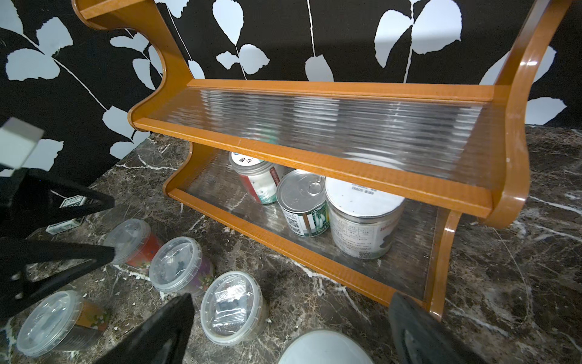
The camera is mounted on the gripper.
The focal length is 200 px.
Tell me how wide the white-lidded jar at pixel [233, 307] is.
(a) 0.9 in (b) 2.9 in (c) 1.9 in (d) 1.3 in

(b) 2.9 in

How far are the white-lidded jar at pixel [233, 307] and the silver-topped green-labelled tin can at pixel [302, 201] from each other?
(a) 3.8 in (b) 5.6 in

(b) 5.6 in

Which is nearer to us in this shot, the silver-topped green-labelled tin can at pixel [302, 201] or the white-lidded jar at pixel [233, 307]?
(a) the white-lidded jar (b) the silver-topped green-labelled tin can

(a) the white-lidded jar

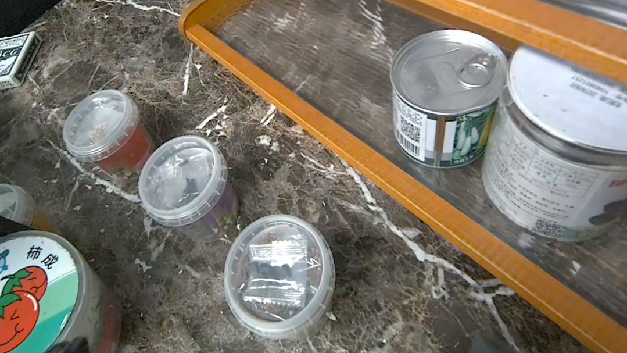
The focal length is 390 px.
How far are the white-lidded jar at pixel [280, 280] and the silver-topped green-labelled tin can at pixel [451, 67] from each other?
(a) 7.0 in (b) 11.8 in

(a) 7.0 in

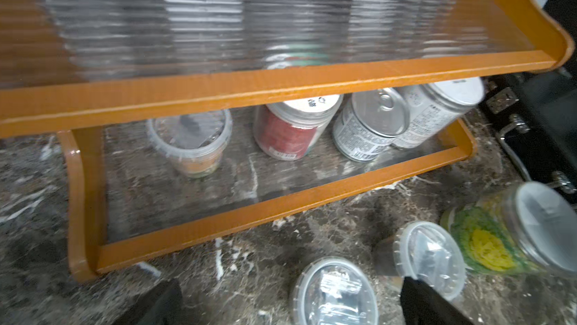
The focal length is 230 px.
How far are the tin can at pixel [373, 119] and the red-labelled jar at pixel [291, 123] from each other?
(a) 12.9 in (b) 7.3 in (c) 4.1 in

(c) 4.1 in

